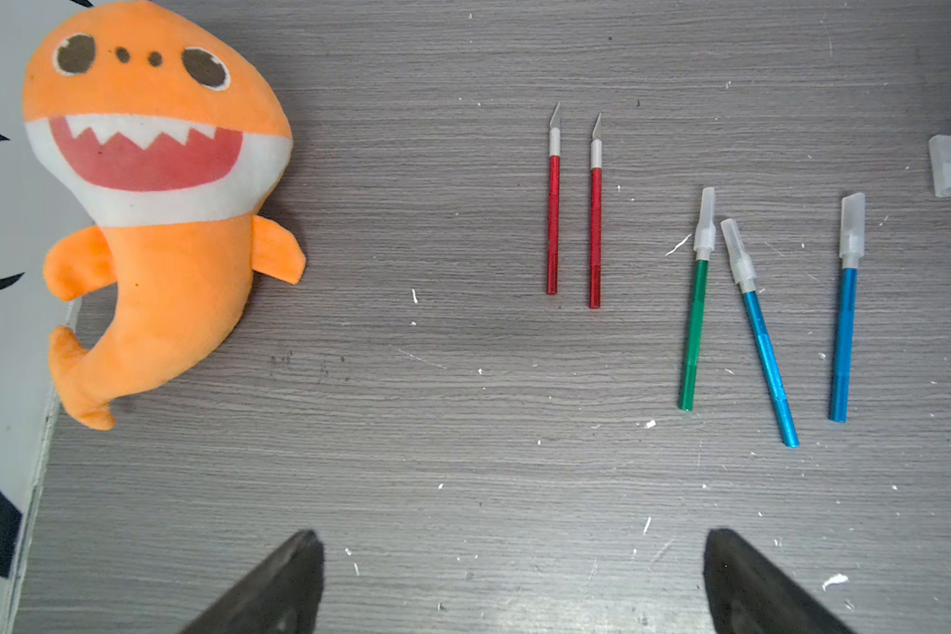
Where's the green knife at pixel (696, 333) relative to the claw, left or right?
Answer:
right
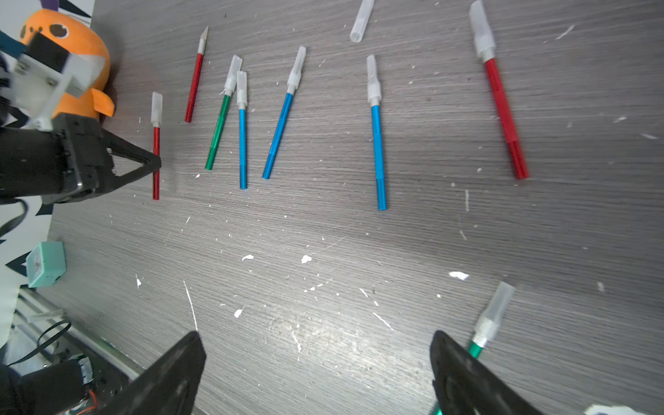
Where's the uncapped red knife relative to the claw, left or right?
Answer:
left
